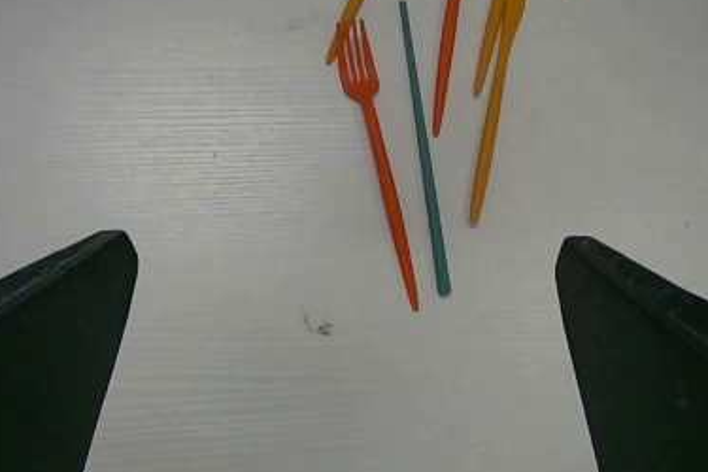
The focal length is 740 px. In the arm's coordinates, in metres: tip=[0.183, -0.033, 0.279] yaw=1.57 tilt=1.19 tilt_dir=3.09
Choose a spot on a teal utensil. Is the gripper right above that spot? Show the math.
Teal utensil: pixel (410, 59)
Where the gripper would land: (299, 340)
Gap right in the picture ≈ 0.062 m
Gap up in the picture ≈ 0.171 m
Picture right, in the arm's axes = (cos(yaw), sin(yaw)) = (cos(1.57), sin(1.57)) = (0.001, 1.000)
Picture up, in the arm's axes = (-sin(yaw), cos(yaw)) = (-1.000, 0.001)
Move = gap right × picture right + gap up × picture up = 0.062 × (0.001, 1.000) + 0.171 × (-1.000, 0.001) = (-0.171, 0.062) m
New position = tip + move = (0.183, -0.033) + (-0.171, 0.062) = (0.012, 0.029) m
Length of the move = √((-0.171)² + 0.062²) = 0.182 m
Lined up (within 0.02 m)? 0.182 ≥ 0.02, so no
